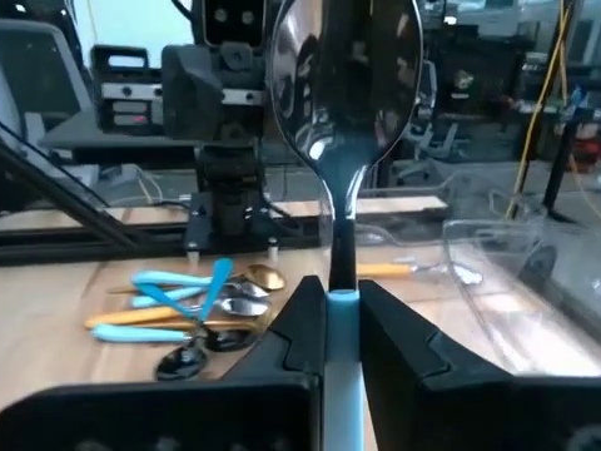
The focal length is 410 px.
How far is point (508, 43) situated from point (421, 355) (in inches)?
95.25

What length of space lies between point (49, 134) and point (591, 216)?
3484mm

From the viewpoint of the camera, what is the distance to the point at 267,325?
1.377 ft

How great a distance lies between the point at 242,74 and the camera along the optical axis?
0.288m

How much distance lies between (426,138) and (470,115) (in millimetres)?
1110

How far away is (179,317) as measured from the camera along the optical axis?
42.5cm

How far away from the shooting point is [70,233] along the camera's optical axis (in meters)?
0.550

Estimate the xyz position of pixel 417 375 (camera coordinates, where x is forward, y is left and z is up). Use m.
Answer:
(0.061, -0.018, -0.023)

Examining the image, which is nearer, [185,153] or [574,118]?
[185,153]

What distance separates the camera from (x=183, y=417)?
3.5 cm

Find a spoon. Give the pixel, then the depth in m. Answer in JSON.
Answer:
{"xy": [339, 75], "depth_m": 0.104}

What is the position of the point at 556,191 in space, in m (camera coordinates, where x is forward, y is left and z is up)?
(2.982, -1.928, 0.259)

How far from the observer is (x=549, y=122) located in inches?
96.84

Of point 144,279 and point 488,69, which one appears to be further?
point 488,69

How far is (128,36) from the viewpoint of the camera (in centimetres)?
263.2

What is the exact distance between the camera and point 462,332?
420 mm

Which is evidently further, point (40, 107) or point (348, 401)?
point (40, 107)

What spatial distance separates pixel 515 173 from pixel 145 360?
3794 millimetres
